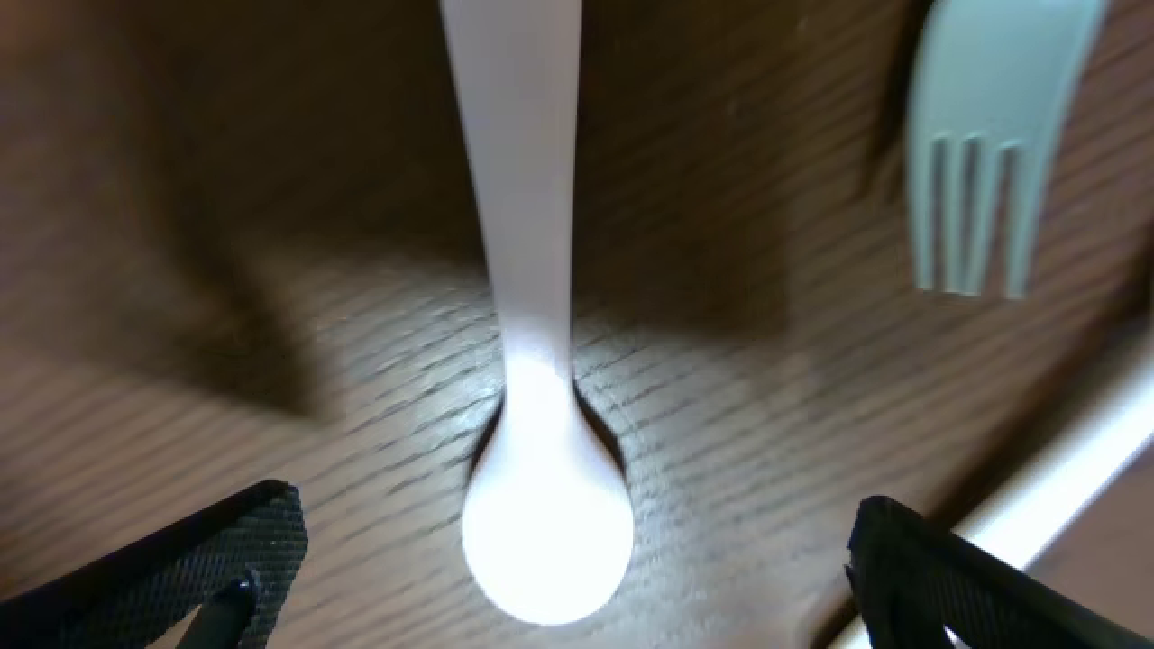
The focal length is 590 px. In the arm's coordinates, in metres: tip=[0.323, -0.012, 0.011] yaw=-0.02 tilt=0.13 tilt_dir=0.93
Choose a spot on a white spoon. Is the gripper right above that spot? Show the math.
White spoon: pixel (547, 520)
Going straight down, the gripper lands at: (563, 467)
Error right in the picture ~ -0.003 m
Error up in the picture ~ -0.012 m
Picture right, in the arm's axes = (cos(yaw), sin(yaw)) = (cos(-0.02), sin(-0.02)) = (1.000, -0.020)
Picture up, in the arm's axes = (-sin(yaw), cos(yaw)) = (0.020, 1.000)
Move = error right * picture right + error up * picture up = -0.003 * (1.000, -0.020) + (-0.012) * (0.020, 1.000) = (-0.003, -0.012) m
Goal = tip + move = (0.323, -0.012) + (-0.003, -0.012) = (0.320, -0.024) m
Distance to move = sqrt((-0.003)**2 + (-0.012)**2) = 0.012 m
Lined up (within 0.02 m)? 0.012 < 0.02, so yes
